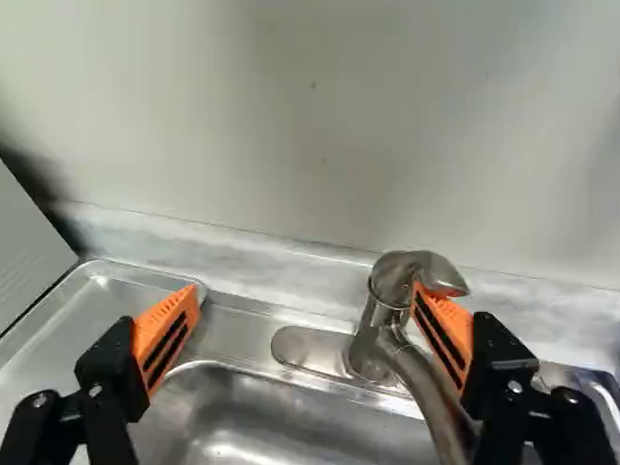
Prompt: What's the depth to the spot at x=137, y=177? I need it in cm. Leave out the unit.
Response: 36.7

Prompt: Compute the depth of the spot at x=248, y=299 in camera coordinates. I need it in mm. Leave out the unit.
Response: 410

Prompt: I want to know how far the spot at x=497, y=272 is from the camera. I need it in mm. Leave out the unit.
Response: 340

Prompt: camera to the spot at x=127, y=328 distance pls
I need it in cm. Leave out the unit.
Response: 12.2

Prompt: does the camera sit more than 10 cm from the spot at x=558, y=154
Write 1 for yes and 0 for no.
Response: 1

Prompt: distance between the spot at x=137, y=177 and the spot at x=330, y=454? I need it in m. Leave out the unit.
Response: 0.492

